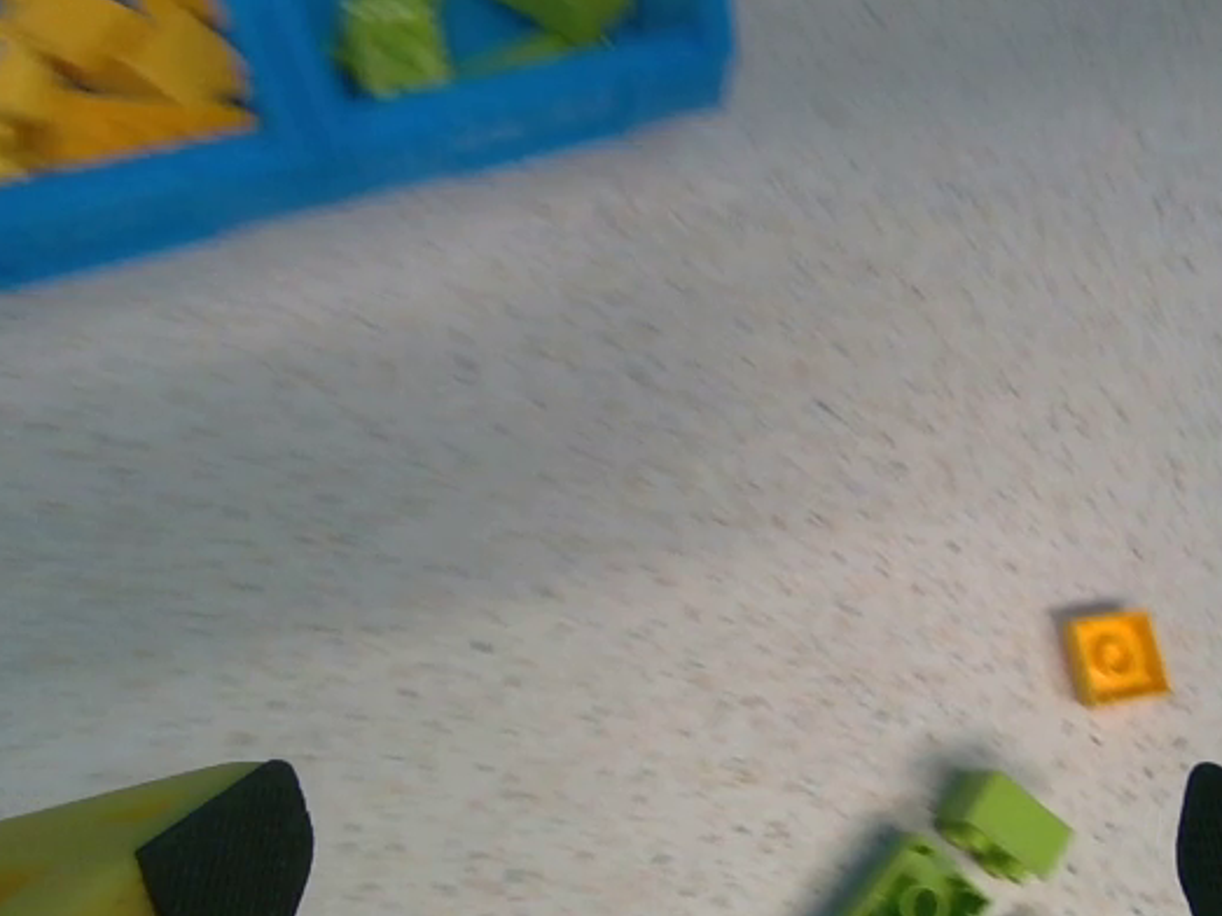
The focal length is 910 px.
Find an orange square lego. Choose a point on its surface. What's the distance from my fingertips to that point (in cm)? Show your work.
Where the fingertips would meet: pixel (743, 814), depth ≈ 9.3 cm
Orange square lego: pixel (1113, 646), depth ≈ 33.6 cm
Ahead = object depth - fingertip depth = 33.6 - 9.3 = 24.3 cm
Right of the fingertips ≈ 14.1 cm
Down from the fingertips ≈ 2.7 cm
Distance = √(ahead² + right² + down²) = √(24.3² + 14.1² + 2.7²) = 28.2 cm
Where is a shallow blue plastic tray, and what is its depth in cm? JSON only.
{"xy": [328, 143], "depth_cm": 29.9}
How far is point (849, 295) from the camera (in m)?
0.375
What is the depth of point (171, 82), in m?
0.331
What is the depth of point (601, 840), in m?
0.298
